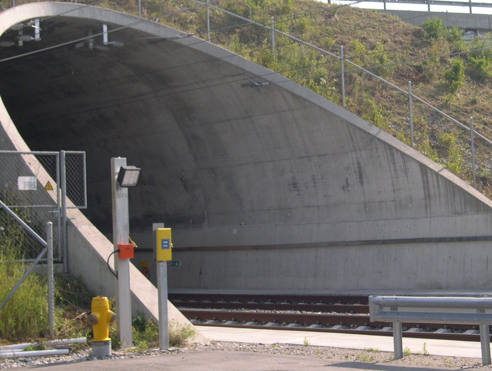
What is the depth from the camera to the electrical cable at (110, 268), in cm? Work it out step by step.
Edges: (118, 249), (116, 278)
Real size across the view ≈ 41.4 cm
Size in pixels = √((118 − 116)² + (278 − 249)²) = 29 px
Focal length ≈ 810 px
Depth = focal length × real size / size in pixels = 810 × 41.4 / 29 = 1156.3 cm
